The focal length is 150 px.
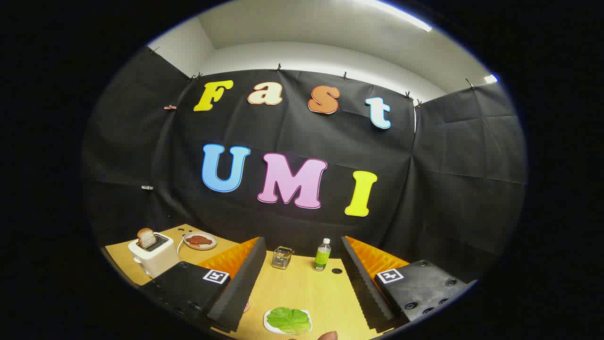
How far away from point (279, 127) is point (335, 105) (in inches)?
14.53

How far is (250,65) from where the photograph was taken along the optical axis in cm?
84.8

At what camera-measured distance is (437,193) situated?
0.670m

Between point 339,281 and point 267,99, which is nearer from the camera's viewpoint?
point 339,281

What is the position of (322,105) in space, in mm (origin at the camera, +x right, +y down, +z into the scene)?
(98, -482, 825)

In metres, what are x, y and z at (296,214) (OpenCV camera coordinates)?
(-0.056, 0.234, 0.808)

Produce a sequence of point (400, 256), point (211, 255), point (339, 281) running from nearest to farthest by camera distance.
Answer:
1. point (339, 281)
2. point (211, 255)
3. point (400, 256)

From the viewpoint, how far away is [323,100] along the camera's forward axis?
2.708 feet

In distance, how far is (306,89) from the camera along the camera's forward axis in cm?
82.4

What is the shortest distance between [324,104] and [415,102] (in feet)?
2.532

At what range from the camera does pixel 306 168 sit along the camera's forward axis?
811mm

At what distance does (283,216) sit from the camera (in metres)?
0.806

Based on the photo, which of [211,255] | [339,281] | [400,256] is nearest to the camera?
[339,281]

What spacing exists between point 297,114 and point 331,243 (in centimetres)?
87.3

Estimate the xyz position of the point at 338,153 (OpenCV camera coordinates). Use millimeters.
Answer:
(171, -139, 818)

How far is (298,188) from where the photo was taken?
0.813 meters

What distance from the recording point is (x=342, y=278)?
528 mm

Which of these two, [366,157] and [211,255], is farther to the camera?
[366,157]

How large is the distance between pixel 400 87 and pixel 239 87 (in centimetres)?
121.5

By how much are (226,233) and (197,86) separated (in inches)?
51.53

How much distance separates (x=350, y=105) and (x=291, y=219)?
842 mm

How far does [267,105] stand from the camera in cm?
81.6
